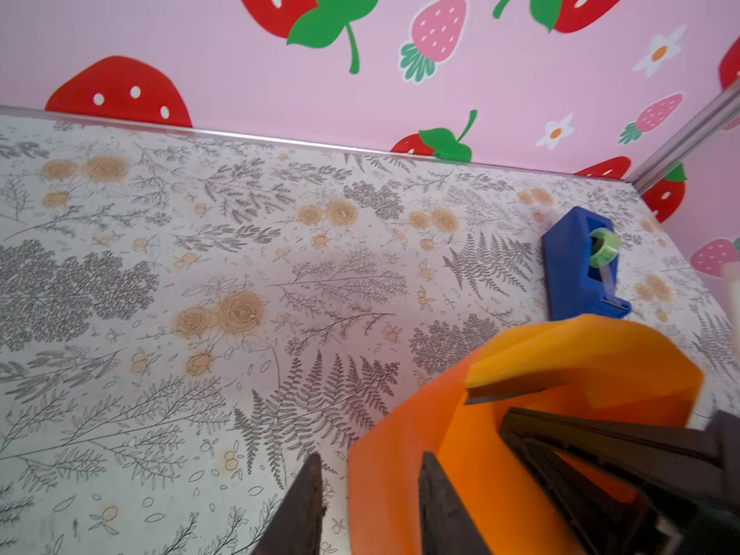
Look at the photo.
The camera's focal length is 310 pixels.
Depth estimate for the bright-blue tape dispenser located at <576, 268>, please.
Approx. 38.2 centimeters
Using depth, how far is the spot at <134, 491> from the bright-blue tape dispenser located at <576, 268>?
Approx. 48.1 centimeters
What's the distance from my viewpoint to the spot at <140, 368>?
Approx. 26.0 centimeters
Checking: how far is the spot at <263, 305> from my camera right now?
Approx. 31.3 centimeters
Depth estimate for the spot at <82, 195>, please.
Approx. 32.7 centimeters
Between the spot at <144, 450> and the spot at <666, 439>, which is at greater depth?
The spot at <144, 450>
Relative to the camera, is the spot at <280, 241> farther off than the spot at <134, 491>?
Yes
